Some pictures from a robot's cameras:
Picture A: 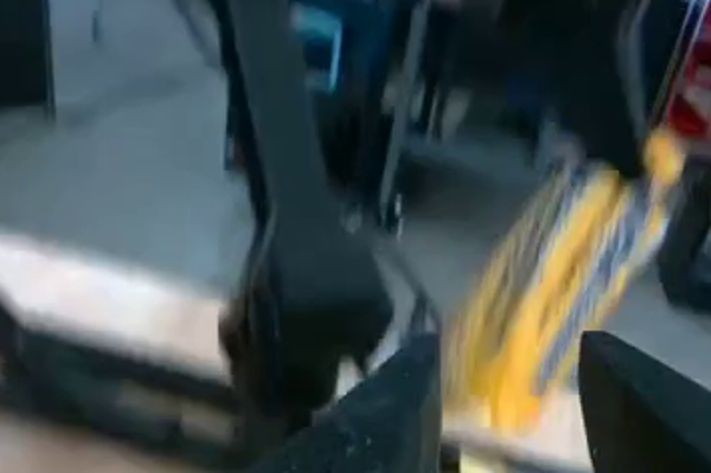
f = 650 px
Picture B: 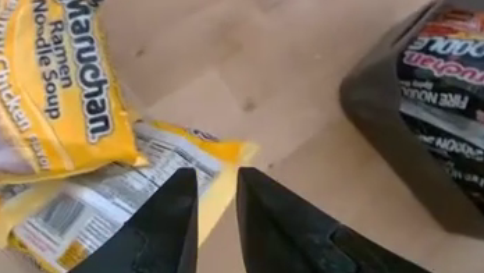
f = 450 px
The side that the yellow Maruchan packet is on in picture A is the right.
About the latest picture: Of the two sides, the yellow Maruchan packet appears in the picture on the left.
